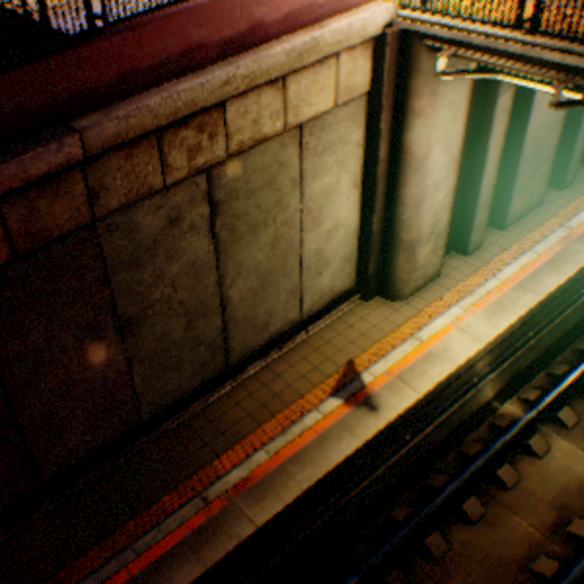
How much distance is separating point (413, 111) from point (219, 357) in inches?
225

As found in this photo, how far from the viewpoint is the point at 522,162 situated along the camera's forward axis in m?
15.2

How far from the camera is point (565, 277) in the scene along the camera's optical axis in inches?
590

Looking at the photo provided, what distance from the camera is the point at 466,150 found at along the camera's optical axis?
13862 mm

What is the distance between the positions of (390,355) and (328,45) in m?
6.26

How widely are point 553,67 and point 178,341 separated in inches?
280

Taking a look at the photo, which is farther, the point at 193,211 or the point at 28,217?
the point at 193,211

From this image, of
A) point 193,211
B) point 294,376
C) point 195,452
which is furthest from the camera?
point 294,376

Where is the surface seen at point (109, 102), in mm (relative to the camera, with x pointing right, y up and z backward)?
(-2432, 2537, -7817)

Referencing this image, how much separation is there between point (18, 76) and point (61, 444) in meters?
6.11

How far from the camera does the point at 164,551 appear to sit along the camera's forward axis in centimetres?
994

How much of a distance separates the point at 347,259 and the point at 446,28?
16.6ft

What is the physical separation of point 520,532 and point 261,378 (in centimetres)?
504

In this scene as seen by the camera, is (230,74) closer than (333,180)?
Yes

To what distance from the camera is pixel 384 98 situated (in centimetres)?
1121

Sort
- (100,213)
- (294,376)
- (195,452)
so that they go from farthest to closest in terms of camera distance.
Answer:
(294,376), (195,452), (100,213)

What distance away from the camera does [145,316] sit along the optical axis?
32.9 feet

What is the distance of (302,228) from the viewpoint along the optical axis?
11950mm

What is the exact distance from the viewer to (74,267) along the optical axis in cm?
851

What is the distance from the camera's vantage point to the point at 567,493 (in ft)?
40.8

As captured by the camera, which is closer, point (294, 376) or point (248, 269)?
point (248, 269)

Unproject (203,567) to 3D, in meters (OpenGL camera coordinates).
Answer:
(-1.44, -4.19, -9.81)

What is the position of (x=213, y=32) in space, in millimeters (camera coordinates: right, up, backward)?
(-1138, 3681, -8479)
